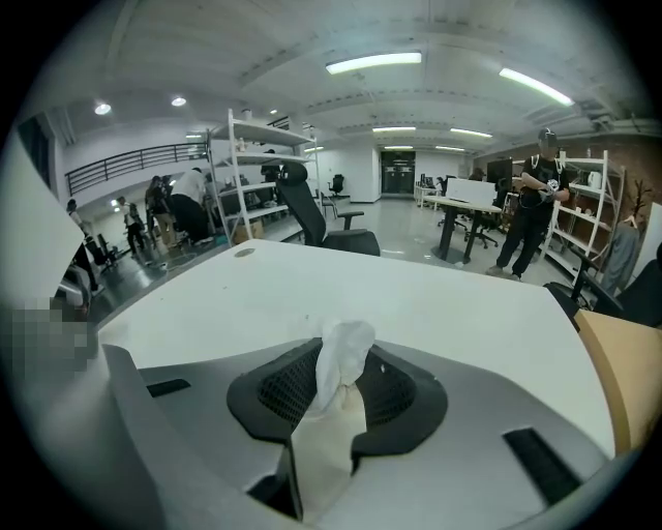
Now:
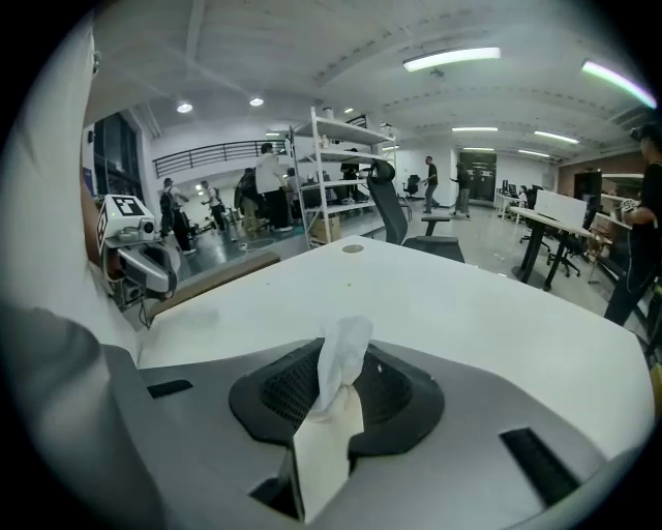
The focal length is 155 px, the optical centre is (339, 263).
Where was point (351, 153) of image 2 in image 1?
[270, 155]
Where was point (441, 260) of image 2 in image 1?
[320, 251]
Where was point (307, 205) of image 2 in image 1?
[228, 212]
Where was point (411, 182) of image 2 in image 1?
[336, 181]
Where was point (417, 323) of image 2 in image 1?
[269, 314]
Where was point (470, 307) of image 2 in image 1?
[328, 292]
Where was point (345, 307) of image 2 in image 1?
[215, 309]
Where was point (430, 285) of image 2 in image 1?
[298, 276]
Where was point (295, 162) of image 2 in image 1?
[212, 166]
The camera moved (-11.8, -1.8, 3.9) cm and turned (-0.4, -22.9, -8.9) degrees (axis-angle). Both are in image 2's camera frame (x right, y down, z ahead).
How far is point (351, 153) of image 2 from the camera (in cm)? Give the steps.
Same point in image 1: (270, 155)
Lens distortion: too large to triangulate
Depth by eye ~ 200.2 cm
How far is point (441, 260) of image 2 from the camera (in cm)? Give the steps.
Same point in image 1: (320, 251)
Lens distortion: too large to triangulate
Depth by eye ~ 30.4 cm
